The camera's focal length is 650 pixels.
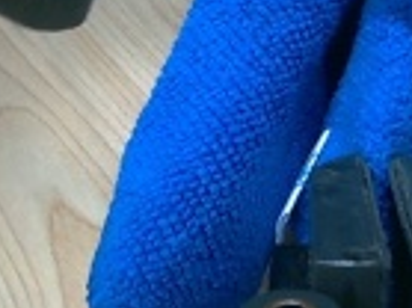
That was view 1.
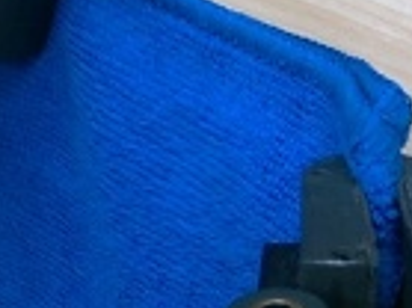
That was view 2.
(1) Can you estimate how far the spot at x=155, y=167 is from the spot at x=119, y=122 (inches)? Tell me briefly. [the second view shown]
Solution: Roughly 0.5 inches.
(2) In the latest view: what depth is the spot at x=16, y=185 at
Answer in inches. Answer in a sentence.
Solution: The camera is 6.4 inches from the spot at x=16, y=185.
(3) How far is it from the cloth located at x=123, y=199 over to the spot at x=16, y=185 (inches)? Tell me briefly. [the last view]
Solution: About 1.4 inches, straight-line.
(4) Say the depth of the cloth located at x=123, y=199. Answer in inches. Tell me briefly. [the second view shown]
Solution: Approximately 5.5 inches.
